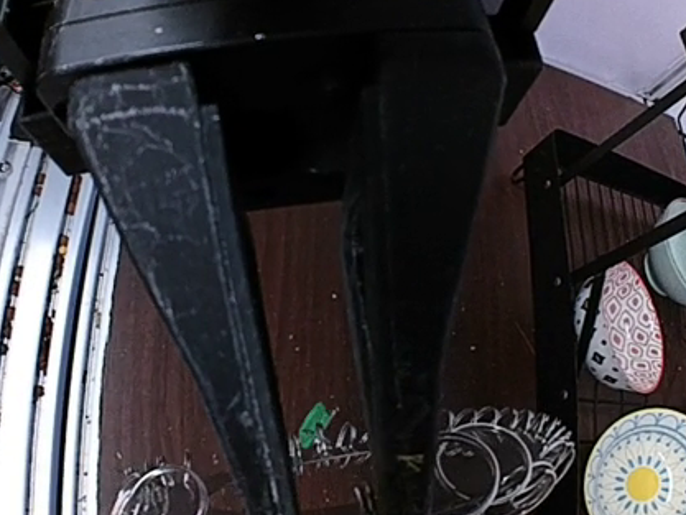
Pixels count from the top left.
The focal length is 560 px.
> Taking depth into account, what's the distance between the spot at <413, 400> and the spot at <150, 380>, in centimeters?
approximately 32 cm
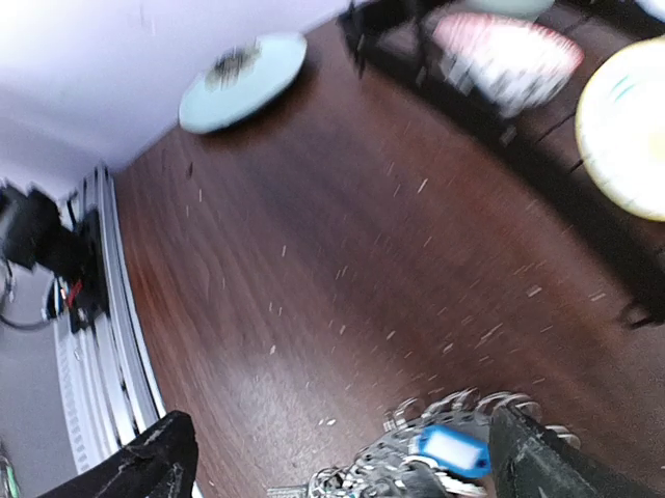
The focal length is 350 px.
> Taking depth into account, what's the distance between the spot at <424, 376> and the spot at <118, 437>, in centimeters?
approximately 28 cm
